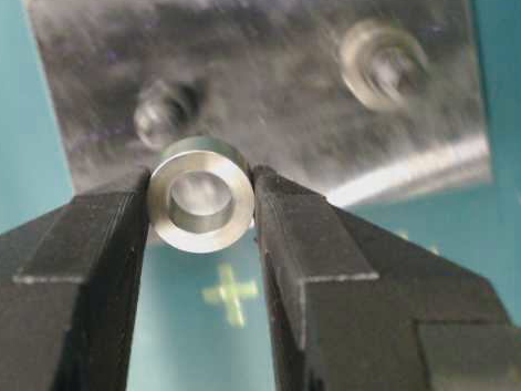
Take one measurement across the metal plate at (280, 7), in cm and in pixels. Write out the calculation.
True span ≈ 14.6 cm
Edge pixels: (56, 119), (472, 35)
Apparent span = √((472 - 56)² + (119 - 35)²) = 424 px
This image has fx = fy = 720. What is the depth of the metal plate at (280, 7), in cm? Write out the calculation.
Distance from the camera = focal length × true span / apparent span = 720 × 14.6 / 424 = 24.8 cm
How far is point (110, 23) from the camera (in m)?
0.24
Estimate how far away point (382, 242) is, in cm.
10.5
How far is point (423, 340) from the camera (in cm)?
7.9
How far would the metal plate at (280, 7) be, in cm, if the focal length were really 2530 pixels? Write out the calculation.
Distance from the camera = focal length × true span / apparent span = 2530 × 14.6 / 424 = 87.1 cm
